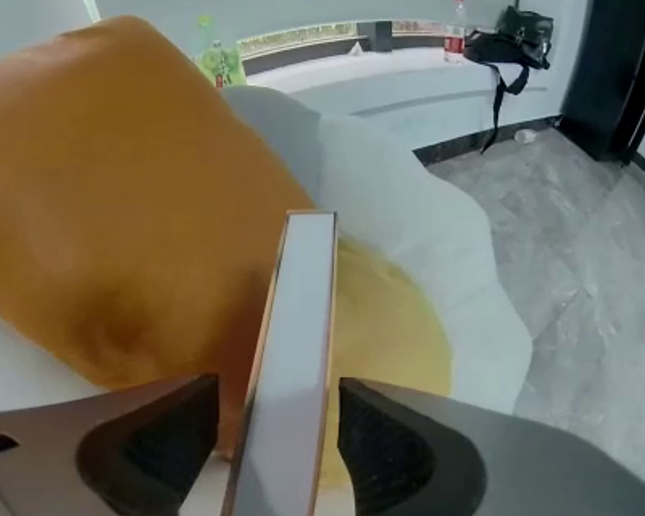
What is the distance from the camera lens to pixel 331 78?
0.552 meters

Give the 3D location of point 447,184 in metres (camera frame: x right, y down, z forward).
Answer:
(0.253, -0.145, 0.467)

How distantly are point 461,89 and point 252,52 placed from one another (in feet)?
2.271

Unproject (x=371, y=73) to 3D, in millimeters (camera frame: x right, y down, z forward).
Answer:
(144, -483, 562)

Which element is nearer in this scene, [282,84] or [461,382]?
[461,382]

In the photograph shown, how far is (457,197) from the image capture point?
1.489 feet

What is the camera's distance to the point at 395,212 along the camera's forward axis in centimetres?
43.6

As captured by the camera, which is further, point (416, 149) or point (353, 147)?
point (416, 149)

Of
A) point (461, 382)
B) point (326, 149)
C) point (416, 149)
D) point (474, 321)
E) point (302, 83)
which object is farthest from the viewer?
point (416, 149)

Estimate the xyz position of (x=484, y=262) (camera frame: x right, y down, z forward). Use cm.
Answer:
(29.6, 0.7, 41.8)

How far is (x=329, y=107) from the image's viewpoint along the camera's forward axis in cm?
57.0

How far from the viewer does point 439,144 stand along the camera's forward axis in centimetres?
86.3

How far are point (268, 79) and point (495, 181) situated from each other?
34.97 inches

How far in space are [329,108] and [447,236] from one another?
16.51 inches

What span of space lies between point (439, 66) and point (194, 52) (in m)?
0.704

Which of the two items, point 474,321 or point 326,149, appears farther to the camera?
point 326,149

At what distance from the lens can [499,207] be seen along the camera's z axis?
30.69 inches

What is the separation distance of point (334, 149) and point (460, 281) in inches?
12.94

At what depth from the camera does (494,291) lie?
1.327 ft

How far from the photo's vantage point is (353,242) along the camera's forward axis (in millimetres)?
432

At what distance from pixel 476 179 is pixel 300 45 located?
779 millimetres

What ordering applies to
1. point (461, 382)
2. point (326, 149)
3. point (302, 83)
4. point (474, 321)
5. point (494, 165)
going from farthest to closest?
1. point (494, 165)
2. point (302, 83)
3. point (326, 149)
4. point (474, 321)
5. point (461, 382)

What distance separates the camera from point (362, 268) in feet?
1.298
